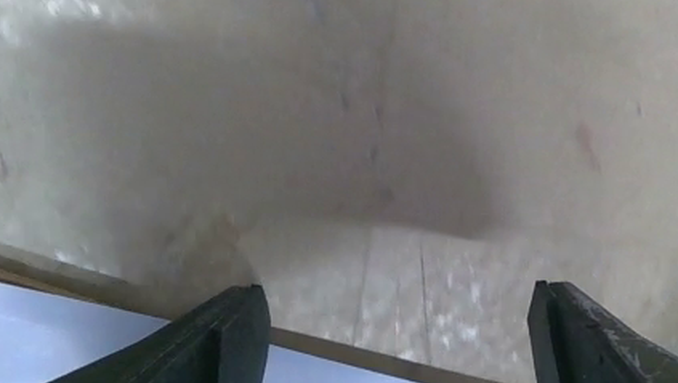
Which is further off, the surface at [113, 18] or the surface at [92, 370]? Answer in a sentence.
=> Measured from the camera, the farther of the surface at [113, 18] and the surface at [92, 370] is the surface at [113, 18].
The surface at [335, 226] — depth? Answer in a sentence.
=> In this image, the depth of the surface at [335, 226] is roughly 6.0 inches.
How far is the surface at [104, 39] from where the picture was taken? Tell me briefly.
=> The camera depth at the surface at [104, 39] is 5.1 inches.
